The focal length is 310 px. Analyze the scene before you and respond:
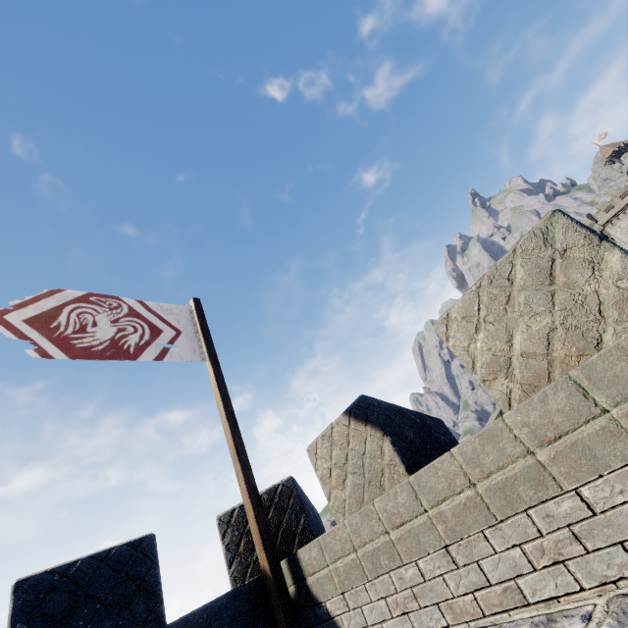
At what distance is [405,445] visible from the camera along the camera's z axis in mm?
3387

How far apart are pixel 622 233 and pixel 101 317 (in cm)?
7005

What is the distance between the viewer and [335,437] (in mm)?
3910

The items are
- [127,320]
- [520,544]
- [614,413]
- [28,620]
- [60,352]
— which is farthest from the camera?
[127,320]

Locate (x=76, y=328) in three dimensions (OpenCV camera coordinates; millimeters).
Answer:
(-3523, 211, 4648)

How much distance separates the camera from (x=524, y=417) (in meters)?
2.20

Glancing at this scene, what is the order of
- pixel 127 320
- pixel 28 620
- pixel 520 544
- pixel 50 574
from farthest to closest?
pixel 127 320 > pixel 50 574 > pixel 28 620 > pixel 520 544

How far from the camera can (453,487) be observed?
2520mm

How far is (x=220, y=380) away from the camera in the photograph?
537cm

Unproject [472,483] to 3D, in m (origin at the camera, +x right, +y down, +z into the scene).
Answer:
(1.22, 1.30, 2.42)

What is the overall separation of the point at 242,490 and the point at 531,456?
3.64 m

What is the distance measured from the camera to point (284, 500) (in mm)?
4914

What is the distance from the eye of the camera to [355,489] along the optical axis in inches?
142

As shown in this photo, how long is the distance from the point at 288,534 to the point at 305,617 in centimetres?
106

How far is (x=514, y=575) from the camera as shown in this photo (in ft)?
7.14

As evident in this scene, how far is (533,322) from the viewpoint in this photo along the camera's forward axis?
2.43 m

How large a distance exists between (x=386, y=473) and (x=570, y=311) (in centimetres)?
228

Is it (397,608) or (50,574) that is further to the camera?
(50,574)

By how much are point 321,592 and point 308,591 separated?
246 mm

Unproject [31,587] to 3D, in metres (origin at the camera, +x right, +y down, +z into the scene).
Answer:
(-2.94, 2.85, 3.27)

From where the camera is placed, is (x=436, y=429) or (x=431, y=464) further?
(x=436, y=429)

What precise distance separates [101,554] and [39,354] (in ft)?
8.46

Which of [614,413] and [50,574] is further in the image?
[50,574]
